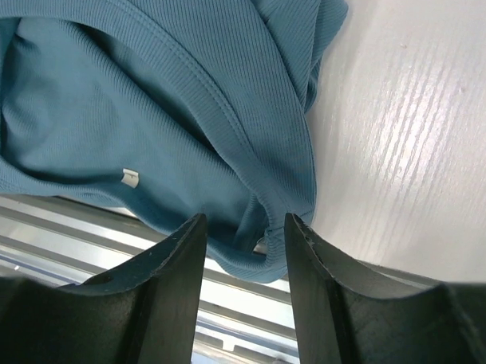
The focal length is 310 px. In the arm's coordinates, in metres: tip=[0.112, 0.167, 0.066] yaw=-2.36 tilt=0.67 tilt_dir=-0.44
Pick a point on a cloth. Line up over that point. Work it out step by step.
Cloth: at (177, 83)
Where the gripper would land: (254, 205)
Gap right in the image ≈ -0.038 m
Gap up in the image ≈ 0.062 m
Image right, in the arm's axes = (cos(yaw), sin(yaw)) = (cos(-2.36), sin(-2.36)) = (-0.710, -0.704)
Image up, in the arm's axes = (-sin(yaw), cos(yaw)) = (0.704, -0.710)
Move = gap right · image right + gap up · image up = -0.038 · (-0.710, -0.704) + 0.062 · (0.704, -0.710) = (0.071, -0.017) m
Goal = tip + move = (0.112, 0.167) + (0.071, -0.017) = (0.183, 0.150) m
Distance to move = √(0.071² + (-0.017)²) = 0.073 m
Lined up before moving (within 0.02 m)? 0.073 ≥ 0.02, so no
